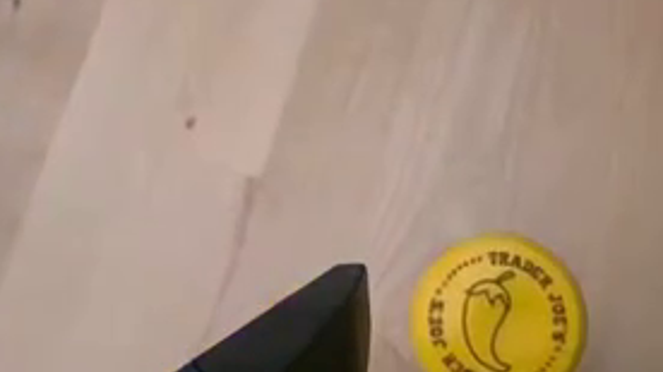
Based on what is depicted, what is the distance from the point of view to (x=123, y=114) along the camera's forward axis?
1.170 ft

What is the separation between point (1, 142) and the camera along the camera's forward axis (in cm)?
36.3

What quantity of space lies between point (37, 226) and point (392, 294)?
0.154 metres

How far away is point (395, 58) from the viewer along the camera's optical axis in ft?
1.119

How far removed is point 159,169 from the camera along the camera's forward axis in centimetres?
34.9

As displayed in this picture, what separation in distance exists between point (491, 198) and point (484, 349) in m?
0.125

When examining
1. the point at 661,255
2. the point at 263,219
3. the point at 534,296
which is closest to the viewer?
the point at 534,296

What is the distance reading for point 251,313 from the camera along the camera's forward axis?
33.1 centimetres

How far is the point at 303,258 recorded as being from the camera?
0.331 metres

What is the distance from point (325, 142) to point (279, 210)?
34mm

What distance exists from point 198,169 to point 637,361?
0.200 metres

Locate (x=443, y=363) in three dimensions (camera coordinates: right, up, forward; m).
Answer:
(0.030, -0.048, 0.209)

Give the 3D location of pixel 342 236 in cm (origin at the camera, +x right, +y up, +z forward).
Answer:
(0.6, -2.1, 33.0)

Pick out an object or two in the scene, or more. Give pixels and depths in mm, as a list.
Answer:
- yellow lid (496, 325): 207 mm

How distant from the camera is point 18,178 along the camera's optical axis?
359 millimetres

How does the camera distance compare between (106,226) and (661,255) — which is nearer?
(661,255)

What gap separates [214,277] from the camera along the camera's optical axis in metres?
0.336

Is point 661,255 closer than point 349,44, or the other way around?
point 661,255
